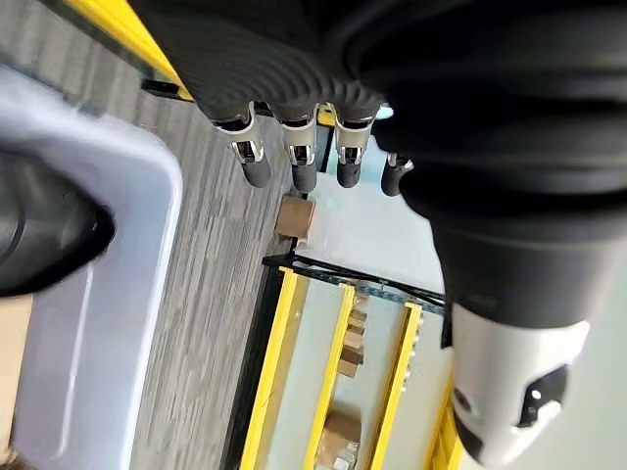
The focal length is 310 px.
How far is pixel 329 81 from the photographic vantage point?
0.252 feet

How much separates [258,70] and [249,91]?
0.01 metres

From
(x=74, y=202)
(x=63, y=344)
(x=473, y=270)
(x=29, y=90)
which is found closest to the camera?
(x=473, y=270)

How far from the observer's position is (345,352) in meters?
1.55

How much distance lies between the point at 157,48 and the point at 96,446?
583 millimetres

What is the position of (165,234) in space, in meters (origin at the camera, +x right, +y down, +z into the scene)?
(-0.151, -0.018, 0.299)

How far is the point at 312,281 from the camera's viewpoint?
5.587 ft

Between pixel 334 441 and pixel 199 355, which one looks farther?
pixel 334 441

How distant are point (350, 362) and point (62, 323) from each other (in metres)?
1.35

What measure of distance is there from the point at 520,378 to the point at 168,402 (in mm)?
1220

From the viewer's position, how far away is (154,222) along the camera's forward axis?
11.65 inches

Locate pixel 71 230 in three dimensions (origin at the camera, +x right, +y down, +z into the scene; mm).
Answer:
(-211, -19, 261)

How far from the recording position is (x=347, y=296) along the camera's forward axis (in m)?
1.45

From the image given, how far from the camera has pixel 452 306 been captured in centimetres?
6.8

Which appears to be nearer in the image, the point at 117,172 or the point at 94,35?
the point at 117,172

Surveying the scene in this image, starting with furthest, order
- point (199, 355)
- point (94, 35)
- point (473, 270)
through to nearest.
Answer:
point (199, 355) → point (94, 35) → point (473, 270)

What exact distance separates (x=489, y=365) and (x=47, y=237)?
0.31 meters

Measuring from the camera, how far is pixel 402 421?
1611 millimetres

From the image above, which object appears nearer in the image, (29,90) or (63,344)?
(29,90)

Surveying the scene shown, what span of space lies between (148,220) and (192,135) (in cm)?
64.0

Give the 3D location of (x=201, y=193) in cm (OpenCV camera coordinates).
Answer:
(-35.8, -17.9, 92.4)

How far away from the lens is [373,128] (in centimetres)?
7.0

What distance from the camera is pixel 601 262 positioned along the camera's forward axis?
0.05 metres
